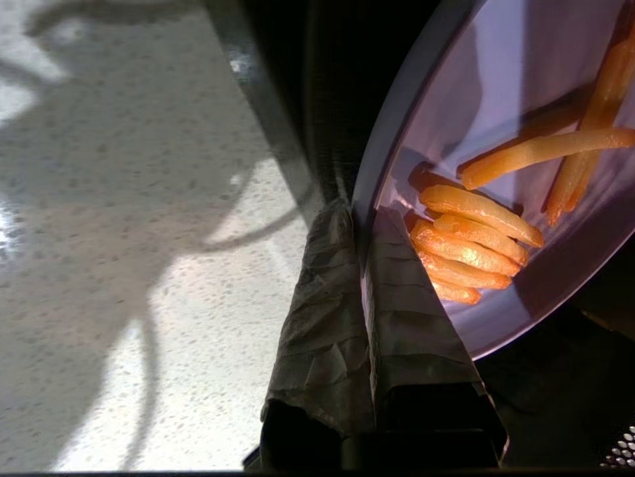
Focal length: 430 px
Operator: Is the distance from the camera to the spot at column 253, row 359 smaller than the distance from the camera to the spot at column 115, row 249?
a) Yes b) No
Robot: b) No
Operator: Distance of the spot at column 86, row 275 relative to the spot at column 210, row 136?
a) 219 mm b) 86 mm c) 351 mm d) 137 mm
Robot: b) 86 mm
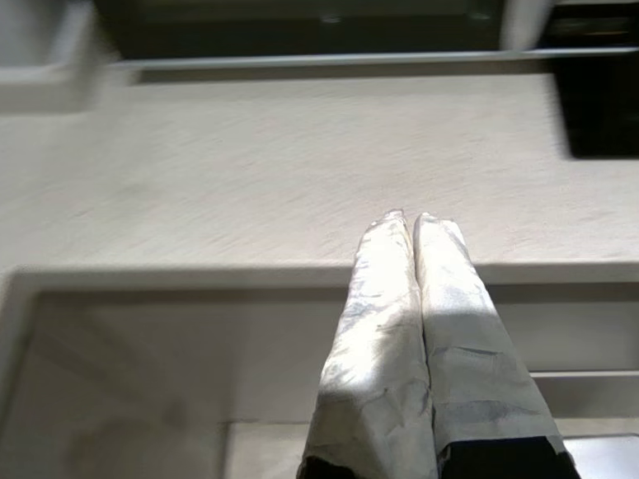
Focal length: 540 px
Operator: Distance of the spot at column 2, row 46 relative to the spot at column 14, row 204?
a) 299 mm b) 143 mm c) 624 mm d) 69 mm
Robot: b) 143 mm
